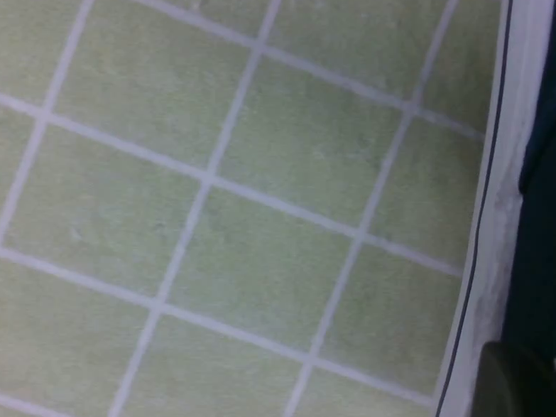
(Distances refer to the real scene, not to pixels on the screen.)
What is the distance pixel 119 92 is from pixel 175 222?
0.130 feet

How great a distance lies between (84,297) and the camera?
183 millimetres

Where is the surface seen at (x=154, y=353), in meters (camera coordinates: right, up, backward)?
(-0.036, -0.042, -0.185)

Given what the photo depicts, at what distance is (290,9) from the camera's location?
7.32 inches

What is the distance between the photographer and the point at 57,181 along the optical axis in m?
0.182

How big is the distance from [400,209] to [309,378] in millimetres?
57

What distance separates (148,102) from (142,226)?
0.035 meters

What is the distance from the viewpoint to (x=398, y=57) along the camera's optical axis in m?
0.189

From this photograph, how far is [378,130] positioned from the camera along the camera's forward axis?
0.189 m

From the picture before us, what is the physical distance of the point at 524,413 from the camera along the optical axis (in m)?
0.091

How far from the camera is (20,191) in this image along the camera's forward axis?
0.593ft

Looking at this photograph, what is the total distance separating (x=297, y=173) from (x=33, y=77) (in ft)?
0.257

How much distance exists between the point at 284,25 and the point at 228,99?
0.026 meters

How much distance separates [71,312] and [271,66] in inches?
3.57

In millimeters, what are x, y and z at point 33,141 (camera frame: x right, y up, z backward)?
(-68, 19, -181)

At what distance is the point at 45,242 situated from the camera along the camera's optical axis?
182 mm

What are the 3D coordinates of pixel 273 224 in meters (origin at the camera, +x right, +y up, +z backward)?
(-0.001, -0.005, -0.187)

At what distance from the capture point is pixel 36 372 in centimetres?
18.3
